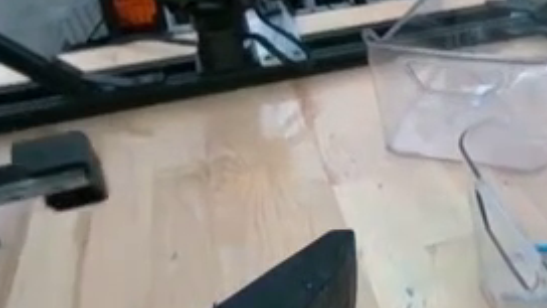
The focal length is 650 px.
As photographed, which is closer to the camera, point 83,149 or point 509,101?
point 83,149

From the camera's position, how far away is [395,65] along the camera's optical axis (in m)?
0.522

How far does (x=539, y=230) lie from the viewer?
44.6cm

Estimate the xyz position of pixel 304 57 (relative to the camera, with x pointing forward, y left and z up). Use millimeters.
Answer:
(728, -37, 107)

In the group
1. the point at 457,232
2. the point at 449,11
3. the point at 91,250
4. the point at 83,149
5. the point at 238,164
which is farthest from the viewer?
the point at 449,11

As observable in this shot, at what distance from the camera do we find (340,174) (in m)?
0.558

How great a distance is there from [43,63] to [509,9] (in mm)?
501

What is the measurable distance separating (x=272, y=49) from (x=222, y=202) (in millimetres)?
245

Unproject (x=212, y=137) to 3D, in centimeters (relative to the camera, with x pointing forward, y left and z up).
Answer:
(64.6, 5.4, 1.6)

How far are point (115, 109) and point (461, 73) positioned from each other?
1.248 ft

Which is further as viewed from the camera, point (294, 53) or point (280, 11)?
point (280, 11)

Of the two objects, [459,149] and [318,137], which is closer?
[459,149]

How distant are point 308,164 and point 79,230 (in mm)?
188

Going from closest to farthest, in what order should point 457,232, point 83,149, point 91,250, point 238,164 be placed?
point 83,149 < point 457,232 < point 91,250 < point 238,164

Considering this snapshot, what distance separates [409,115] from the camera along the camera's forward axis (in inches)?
21.40

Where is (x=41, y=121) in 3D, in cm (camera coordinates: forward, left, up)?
(71.8, 22.6, 3.3)

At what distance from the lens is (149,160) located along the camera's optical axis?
0.631 m

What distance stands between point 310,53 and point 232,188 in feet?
0.754

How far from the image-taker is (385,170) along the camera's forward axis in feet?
1.802

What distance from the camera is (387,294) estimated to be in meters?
0.427

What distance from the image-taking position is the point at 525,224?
45.6 cm

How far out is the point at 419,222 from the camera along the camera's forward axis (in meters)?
0.483

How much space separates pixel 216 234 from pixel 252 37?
11.40 inches
